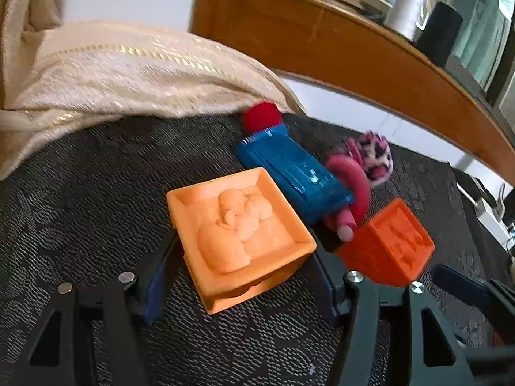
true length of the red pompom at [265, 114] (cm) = 3.9
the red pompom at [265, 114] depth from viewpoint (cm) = 21.6
